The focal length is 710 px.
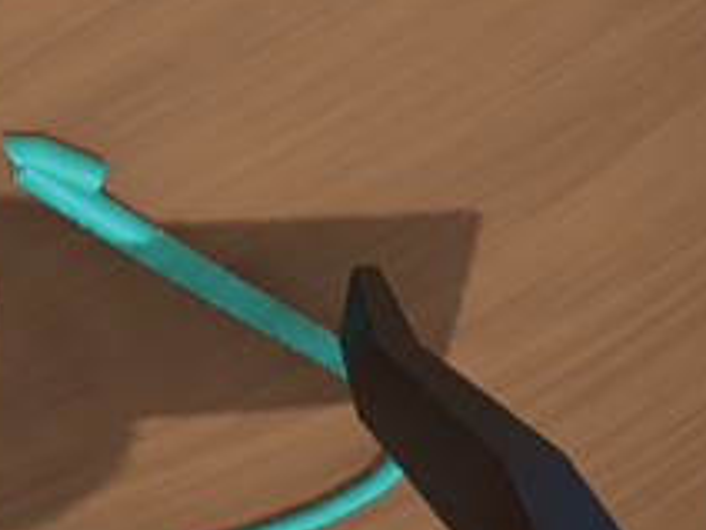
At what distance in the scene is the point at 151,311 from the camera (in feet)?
0.403

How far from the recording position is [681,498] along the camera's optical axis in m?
0.239

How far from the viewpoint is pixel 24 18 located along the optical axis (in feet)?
0.291

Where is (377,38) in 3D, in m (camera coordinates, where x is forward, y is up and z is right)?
(0.108, 0.035, 0.005)

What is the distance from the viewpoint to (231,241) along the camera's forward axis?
0.393ft

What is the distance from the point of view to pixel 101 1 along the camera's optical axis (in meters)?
0.091

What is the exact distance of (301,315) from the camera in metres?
0.133

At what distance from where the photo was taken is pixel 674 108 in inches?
5.37

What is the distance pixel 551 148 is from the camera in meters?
0.131

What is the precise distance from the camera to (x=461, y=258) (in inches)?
5.43
